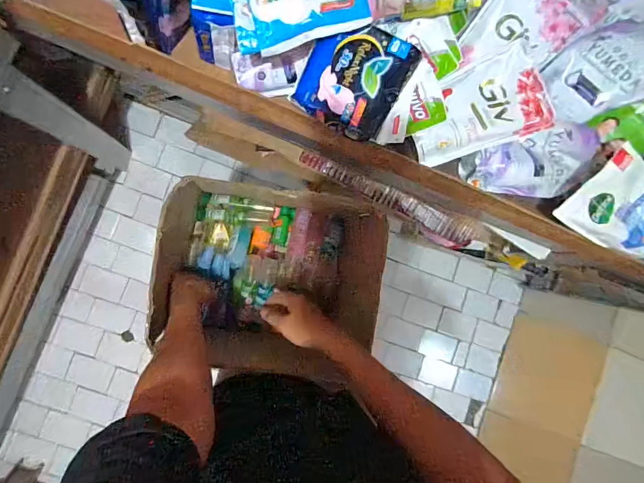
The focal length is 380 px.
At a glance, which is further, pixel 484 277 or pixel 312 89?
pixel 484 277

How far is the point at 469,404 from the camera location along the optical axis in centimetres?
149.7

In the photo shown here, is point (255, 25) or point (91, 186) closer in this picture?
point (255, 25)

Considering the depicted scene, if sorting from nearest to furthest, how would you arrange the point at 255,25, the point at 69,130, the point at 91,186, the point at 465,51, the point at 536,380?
the point at 255,25, the point at 465,51, the point at 69,130, the point at 91,186, the point at 536,380

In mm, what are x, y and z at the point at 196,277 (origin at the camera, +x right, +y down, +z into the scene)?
(-227, 63, 660)

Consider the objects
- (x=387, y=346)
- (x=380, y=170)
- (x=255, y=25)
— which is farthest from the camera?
(x=387, y=346)

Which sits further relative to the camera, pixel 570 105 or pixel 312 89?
pixel 570 105

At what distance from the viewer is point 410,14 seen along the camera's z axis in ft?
1.659

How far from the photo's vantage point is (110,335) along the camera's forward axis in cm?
127.8

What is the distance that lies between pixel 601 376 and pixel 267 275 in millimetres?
1789

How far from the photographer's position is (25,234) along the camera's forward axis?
89.0 centimetres

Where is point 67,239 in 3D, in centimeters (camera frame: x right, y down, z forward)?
(-79.1, -0.7, 109.4)

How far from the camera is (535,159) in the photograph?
61.7cm

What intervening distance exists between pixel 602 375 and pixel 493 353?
0.707m

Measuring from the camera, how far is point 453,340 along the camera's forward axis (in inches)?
59.20

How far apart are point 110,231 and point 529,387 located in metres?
2.150

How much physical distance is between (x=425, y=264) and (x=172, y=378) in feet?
3.803

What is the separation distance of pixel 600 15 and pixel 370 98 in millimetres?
342

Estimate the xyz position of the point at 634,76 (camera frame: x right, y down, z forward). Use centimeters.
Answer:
(44.9, -24.2, 57.5)

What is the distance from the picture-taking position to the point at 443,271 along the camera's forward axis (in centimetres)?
144.8

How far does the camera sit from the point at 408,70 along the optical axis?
467mm

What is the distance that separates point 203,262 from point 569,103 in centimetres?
66.5

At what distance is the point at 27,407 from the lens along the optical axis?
1178 mm
